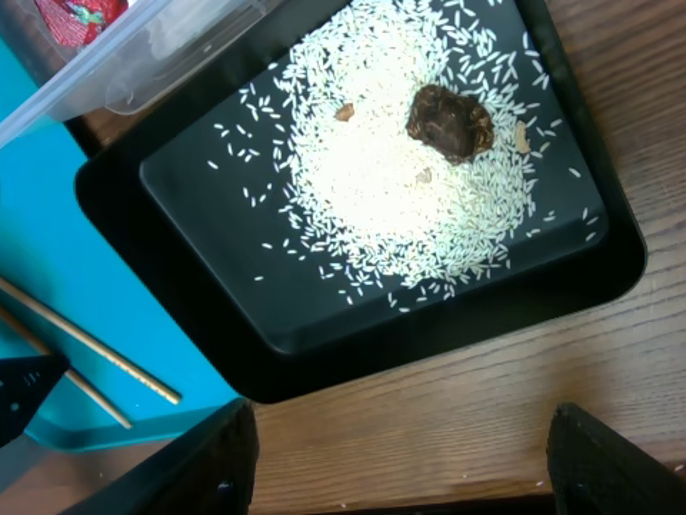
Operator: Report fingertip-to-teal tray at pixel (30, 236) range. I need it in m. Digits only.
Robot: 0.384
